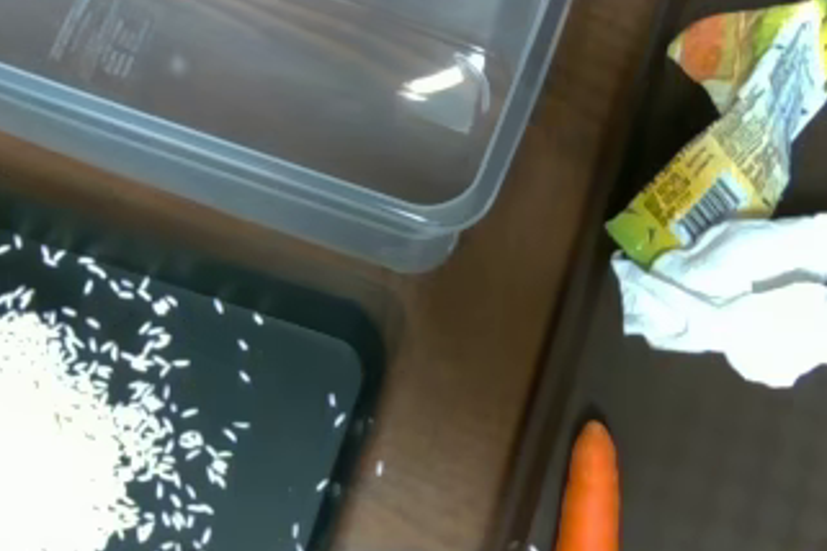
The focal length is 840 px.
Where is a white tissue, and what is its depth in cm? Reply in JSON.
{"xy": [735, 299], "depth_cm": 32.6}
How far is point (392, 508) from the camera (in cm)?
34.6
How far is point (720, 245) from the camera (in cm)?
32.4
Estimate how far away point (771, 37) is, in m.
0.33
